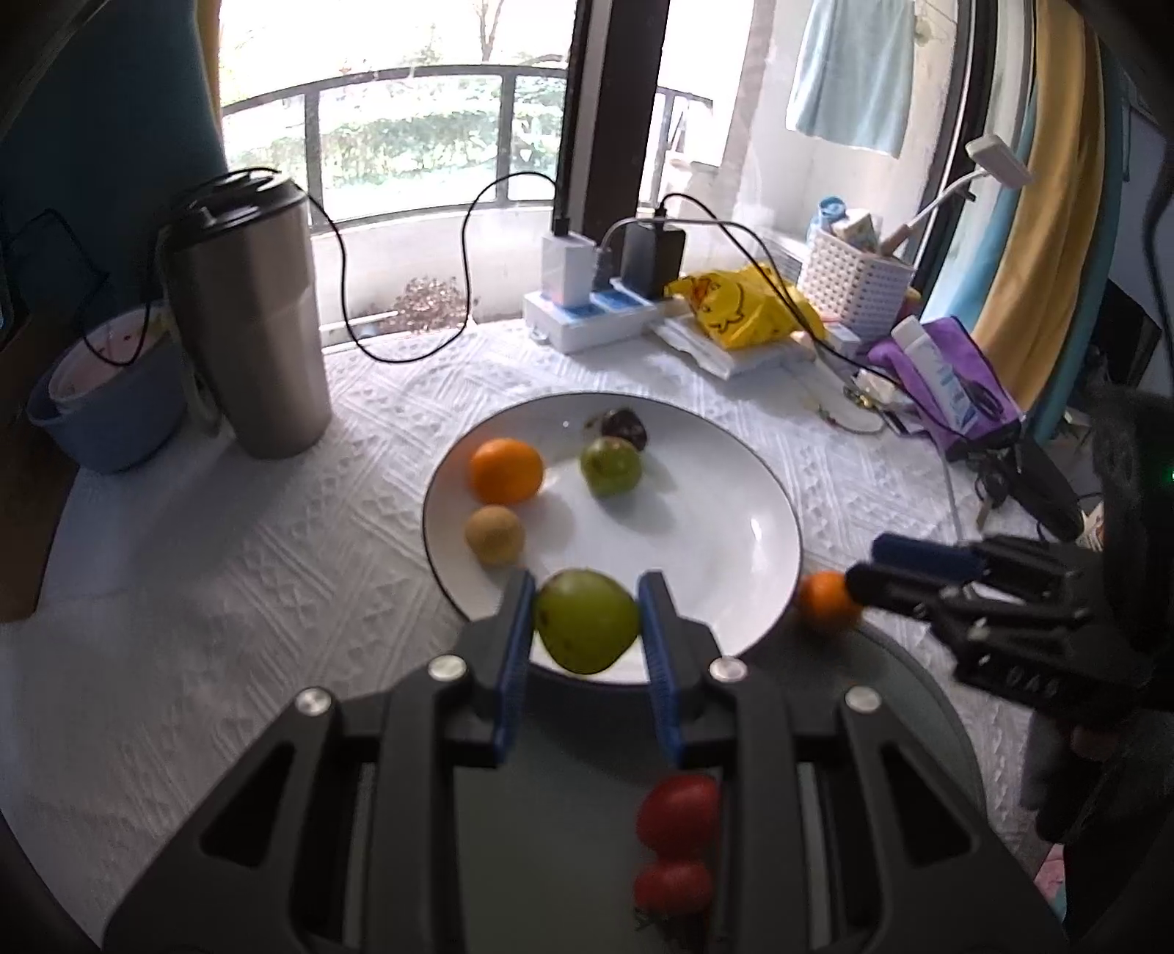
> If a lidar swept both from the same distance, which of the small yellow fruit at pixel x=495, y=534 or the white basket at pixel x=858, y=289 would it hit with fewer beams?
the small yellow fruit
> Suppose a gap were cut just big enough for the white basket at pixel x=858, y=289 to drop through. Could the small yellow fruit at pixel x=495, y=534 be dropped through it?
yes
